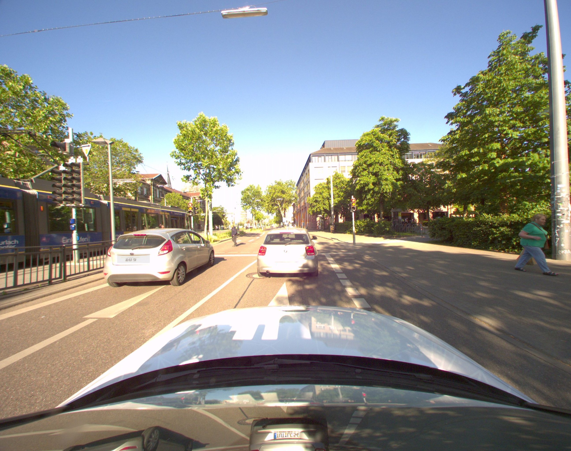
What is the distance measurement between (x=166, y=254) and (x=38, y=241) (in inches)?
302

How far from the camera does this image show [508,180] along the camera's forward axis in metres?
8.92

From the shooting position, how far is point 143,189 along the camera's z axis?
63580 mm

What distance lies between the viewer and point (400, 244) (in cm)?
1337

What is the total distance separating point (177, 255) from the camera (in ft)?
17.6

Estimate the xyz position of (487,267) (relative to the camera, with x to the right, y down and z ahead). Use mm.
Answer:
(5928, 1277, 6392)

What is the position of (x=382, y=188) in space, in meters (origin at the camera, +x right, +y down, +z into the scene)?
(8.70, -3.29, 20.04)

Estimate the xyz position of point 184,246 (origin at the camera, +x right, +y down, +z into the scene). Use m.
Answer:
(-2.84, 0.58, 5.78)

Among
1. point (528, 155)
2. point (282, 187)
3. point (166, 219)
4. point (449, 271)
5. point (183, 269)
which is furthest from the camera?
point (282, 187)

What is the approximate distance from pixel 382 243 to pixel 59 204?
57.7 feet

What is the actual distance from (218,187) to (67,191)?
12394mm

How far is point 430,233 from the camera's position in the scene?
1352cm

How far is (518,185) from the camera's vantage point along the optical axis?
30.6 feet

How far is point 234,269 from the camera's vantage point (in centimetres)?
715

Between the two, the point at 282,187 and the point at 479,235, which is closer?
the point at 479,235

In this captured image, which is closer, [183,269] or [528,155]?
[183,269]

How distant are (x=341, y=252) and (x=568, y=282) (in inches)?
287

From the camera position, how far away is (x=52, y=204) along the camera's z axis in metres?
8.87

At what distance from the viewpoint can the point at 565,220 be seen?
6.90 m

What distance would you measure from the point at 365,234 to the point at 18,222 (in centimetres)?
2373

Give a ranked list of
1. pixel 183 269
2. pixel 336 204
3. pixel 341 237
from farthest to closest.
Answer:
pixel 336 204 > pixel 341 237 > pixel 183 269

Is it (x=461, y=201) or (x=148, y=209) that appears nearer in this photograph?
(x=148, y=209)

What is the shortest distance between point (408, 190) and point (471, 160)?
1047cm
